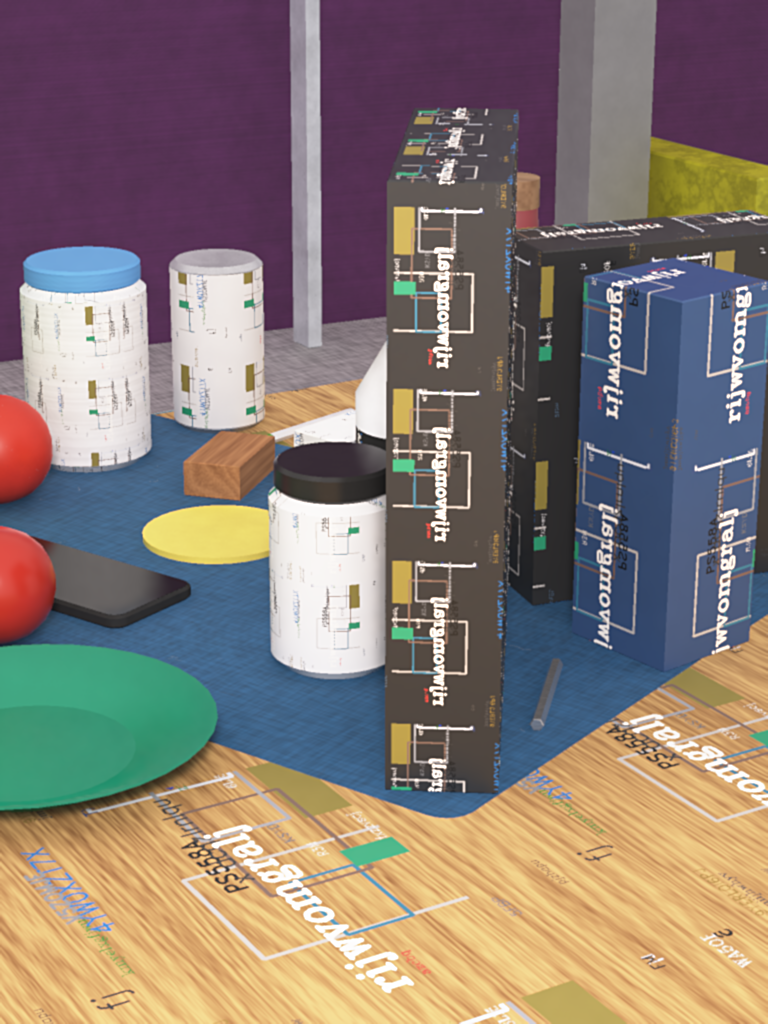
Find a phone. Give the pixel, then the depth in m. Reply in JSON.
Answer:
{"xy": [109, 588], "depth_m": 1.274}

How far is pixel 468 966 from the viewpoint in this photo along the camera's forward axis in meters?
0.903

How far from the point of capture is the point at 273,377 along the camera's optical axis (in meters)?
4.255

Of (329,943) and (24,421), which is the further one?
(24,421)

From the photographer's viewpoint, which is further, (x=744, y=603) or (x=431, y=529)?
(x=744, y=603)

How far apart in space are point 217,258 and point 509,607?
1.388 feet

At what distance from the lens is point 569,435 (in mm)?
1244

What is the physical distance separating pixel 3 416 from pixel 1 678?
0.992ft

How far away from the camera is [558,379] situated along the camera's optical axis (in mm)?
1230

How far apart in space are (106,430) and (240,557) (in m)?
0.197

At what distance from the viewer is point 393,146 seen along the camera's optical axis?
180.15 inches

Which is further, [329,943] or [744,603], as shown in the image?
[744,603]

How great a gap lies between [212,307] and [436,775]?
0.584m

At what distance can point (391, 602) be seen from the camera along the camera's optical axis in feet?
3.340

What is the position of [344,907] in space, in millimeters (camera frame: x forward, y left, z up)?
(948, 17, -171)

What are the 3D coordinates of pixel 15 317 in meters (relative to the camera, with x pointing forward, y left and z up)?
(4.335, 0.728, 0.384)

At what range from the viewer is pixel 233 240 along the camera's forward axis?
4485 mm

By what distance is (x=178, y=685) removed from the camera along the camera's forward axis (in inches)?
44.14
